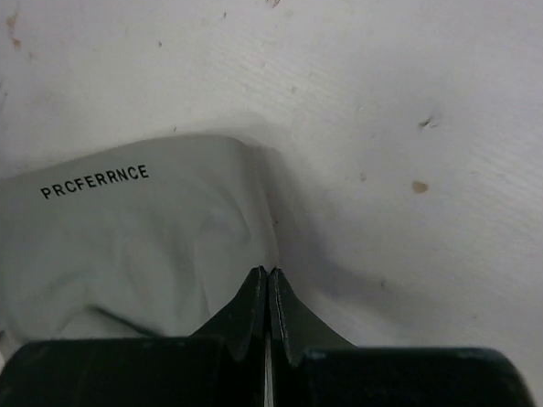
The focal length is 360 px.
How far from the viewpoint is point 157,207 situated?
0.197 metres

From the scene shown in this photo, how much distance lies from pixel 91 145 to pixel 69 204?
40 millimetres

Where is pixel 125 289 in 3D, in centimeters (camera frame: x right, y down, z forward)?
(-8.8, 5.2, 21.7)

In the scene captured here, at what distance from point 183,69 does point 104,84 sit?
0.054 meters

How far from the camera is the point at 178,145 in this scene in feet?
0.595

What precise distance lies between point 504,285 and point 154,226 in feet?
0.558

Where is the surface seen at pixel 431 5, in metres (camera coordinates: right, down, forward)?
(0.061, -0.075, 0.135)

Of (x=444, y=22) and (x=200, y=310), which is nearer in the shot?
(x=444, y=22)

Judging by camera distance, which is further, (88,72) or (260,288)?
(88,72)

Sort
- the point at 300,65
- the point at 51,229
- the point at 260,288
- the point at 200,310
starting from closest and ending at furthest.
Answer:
the point at 260,288
the point at 300,65
the point at 200,310
the point at 51,229

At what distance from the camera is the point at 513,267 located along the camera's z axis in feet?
0.460

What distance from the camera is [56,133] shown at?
0.726ft

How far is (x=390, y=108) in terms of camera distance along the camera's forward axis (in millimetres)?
147

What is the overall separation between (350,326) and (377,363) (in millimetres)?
147

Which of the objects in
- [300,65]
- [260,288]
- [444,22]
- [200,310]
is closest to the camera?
[260,288]

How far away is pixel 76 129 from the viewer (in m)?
0.214

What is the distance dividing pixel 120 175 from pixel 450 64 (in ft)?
0.560

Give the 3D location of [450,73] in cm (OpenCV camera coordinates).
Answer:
(6.9, -5.0, 13.7)

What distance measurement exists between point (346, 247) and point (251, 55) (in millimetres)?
98

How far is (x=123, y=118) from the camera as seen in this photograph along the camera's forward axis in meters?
0.200

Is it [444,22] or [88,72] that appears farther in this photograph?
[88,72]

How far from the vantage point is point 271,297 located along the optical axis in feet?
0.374

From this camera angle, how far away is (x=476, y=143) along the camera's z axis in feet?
0.451
